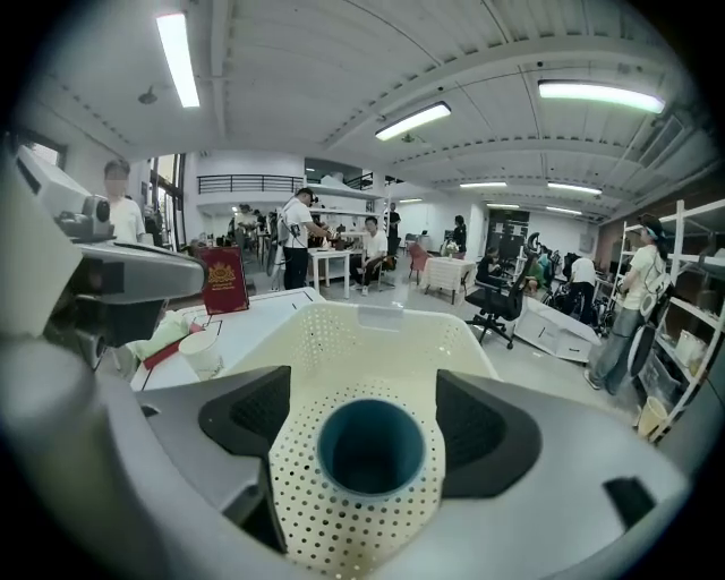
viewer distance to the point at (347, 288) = 266.5 cm
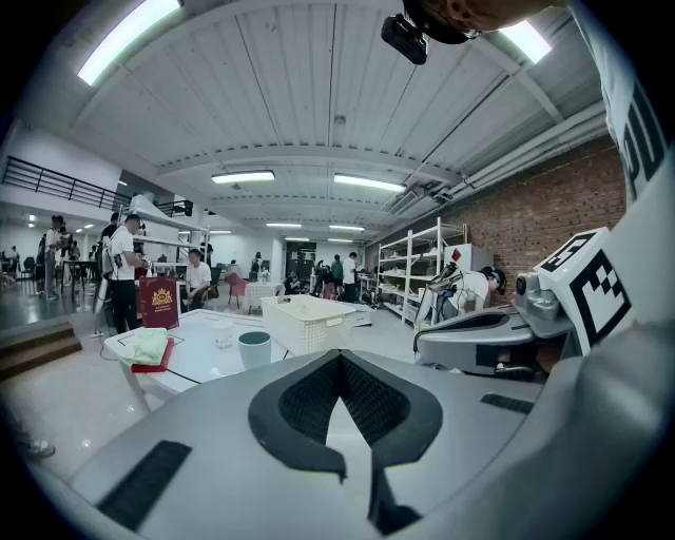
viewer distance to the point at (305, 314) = 82.6 cm
